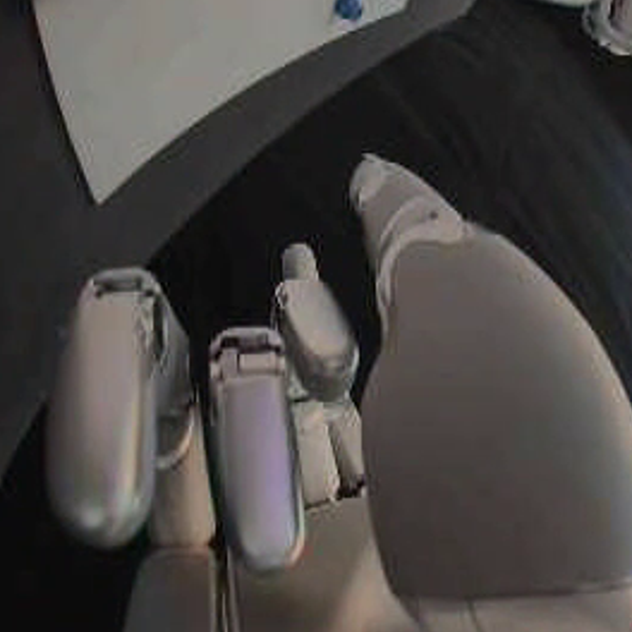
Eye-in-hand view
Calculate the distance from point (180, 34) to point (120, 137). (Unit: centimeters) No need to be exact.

6 cm

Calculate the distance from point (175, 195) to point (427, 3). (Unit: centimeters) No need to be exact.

43 cm

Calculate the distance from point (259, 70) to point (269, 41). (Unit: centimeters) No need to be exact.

2 cm

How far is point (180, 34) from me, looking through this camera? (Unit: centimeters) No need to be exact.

15 cm

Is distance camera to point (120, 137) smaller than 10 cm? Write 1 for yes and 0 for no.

0

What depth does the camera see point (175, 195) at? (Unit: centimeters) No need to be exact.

25 cm

